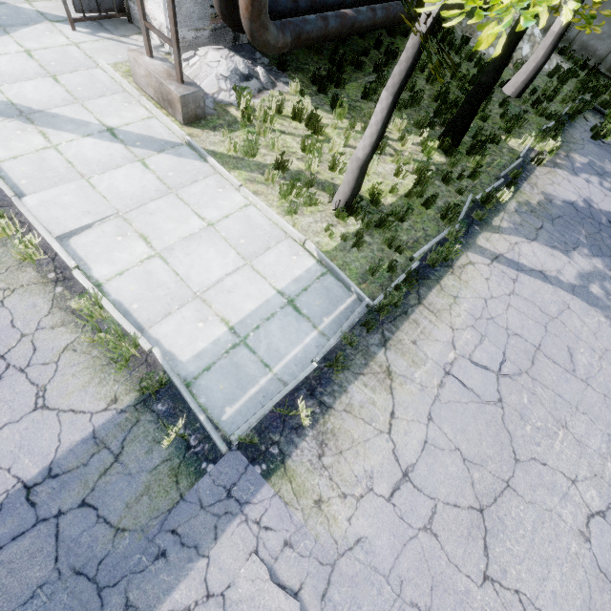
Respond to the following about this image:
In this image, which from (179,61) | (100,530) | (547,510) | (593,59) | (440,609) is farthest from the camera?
(593,59)

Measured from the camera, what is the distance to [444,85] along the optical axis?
32.2 feet

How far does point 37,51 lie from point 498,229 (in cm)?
1098

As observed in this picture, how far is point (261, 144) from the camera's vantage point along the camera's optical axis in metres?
6.41

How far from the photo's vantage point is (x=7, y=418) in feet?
11.3

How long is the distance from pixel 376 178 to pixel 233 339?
5086mm

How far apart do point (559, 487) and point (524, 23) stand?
5.63 meters

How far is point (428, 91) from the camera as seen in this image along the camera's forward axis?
9867 millimetres

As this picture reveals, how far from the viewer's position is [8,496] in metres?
3.14

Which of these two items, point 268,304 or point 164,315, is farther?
point 268,304

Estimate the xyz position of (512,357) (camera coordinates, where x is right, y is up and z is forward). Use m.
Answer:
(3.67, -0.92, 5.42)

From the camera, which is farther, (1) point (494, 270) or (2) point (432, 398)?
(1) point (494, 270)

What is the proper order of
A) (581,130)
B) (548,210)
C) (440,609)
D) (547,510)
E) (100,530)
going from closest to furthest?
(100,530)
(440,609)
(547,510)
(548,210)
(581,130)

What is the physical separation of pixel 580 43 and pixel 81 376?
78.0 feet

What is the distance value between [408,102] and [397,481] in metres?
9.61

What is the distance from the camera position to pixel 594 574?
400cm

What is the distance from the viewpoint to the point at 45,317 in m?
4.05

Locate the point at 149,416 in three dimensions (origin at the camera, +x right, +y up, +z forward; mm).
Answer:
(-1920, -1368, 3758)

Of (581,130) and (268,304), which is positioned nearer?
(268,304)

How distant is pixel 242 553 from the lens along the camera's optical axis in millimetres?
3326

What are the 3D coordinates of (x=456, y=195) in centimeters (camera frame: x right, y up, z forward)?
(368, 268, 743)

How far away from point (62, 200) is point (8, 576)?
190 inches

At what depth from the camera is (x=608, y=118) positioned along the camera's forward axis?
1215cm
